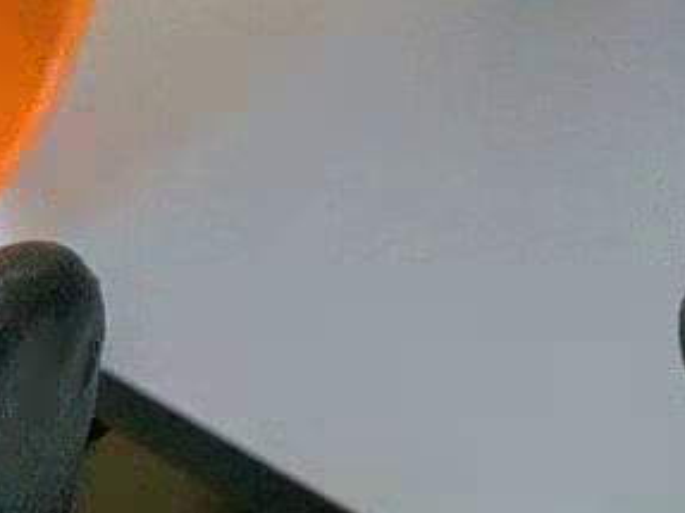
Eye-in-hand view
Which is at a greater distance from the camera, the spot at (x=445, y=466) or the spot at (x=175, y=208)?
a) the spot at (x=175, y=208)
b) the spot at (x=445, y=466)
a
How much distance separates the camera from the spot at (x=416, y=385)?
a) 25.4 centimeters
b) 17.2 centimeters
a
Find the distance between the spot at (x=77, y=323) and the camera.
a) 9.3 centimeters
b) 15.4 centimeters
a
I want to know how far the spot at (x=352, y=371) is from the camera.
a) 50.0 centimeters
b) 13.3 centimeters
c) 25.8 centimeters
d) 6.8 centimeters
c
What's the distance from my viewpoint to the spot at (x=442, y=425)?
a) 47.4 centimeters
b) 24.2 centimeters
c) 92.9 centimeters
b
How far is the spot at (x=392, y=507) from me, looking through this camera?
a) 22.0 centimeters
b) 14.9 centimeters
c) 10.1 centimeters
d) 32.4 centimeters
a
